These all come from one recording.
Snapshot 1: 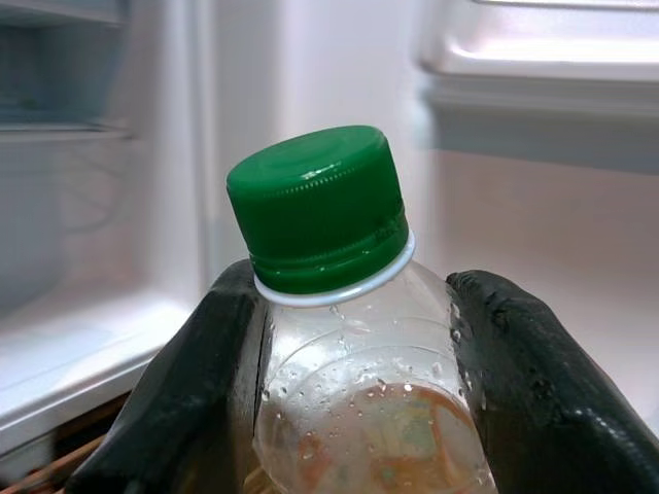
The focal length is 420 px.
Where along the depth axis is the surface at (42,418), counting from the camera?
About 33.9 cm from the camera.
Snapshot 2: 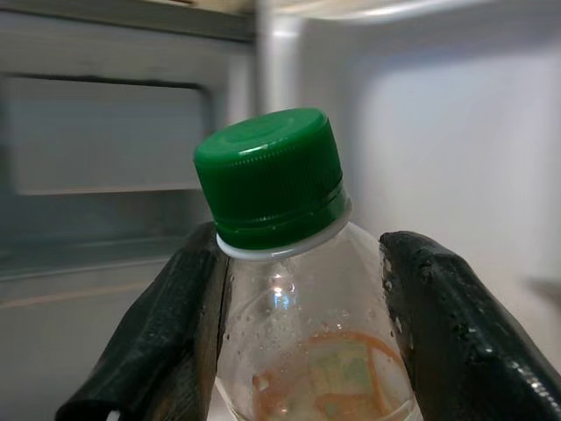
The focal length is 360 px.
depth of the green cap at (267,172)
I'd estimate 6.3 cm.
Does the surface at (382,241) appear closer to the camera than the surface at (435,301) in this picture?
No
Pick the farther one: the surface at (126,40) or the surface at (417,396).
the surface at (126,40)
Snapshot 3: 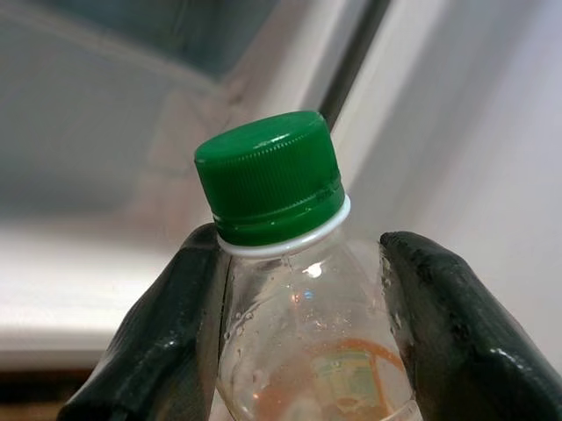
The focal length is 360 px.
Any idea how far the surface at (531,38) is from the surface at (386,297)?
Roughly 13.8 cm in a straight line.
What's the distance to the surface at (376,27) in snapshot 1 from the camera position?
Roughly 30.9 cm.
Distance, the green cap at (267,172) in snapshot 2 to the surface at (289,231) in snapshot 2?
approx 1.4 cm
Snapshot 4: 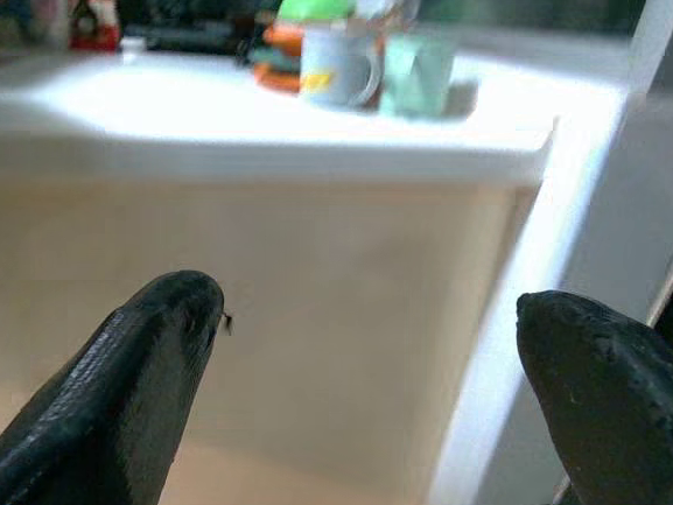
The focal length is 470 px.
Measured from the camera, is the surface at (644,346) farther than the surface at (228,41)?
No
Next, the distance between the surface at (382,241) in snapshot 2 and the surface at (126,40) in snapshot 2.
Approximately 29.4 cm.
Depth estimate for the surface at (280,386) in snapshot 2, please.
About 9.3 cm from the camera.
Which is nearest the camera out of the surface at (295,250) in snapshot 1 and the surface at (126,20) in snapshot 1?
The surface at (295,250) in snapshot 1, I think.
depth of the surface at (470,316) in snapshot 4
52.5 cm or so.
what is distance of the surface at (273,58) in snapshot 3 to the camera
30.5 cm or so.
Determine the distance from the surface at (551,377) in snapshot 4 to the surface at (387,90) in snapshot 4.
Roughly 43.4 cm in a straight line.
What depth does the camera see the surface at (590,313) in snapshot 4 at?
It's 8.1 cm away.
